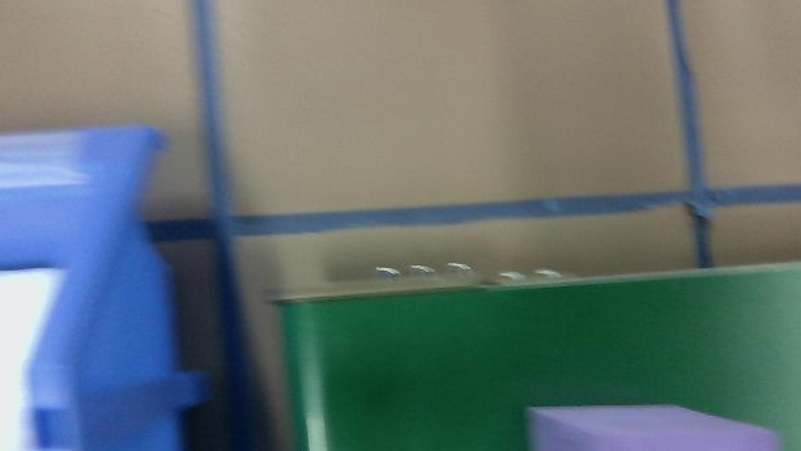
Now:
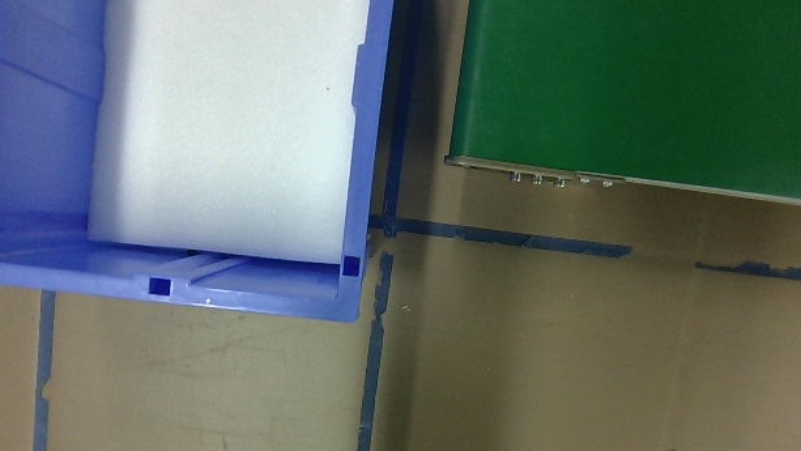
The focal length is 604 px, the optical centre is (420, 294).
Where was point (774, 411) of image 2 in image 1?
out of view
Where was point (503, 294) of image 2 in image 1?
out of view
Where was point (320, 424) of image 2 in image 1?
out of view
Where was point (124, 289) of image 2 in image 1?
out of view
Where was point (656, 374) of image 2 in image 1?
out of view
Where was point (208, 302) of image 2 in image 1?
out of view
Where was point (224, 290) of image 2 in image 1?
out of view
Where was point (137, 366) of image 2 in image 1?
out of view
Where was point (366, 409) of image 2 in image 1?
out of view
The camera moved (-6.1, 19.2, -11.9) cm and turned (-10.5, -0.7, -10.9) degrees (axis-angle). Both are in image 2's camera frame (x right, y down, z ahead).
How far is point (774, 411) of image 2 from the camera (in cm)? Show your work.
Same point in image 1: out of view, so can't triangulate
Depth by eye ≈ 48.0 cm
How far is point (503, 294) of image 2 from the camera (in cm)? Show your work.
Same point in image 1: out of view, so can't triangulate
Depth by eye ≈ 45.8 cm
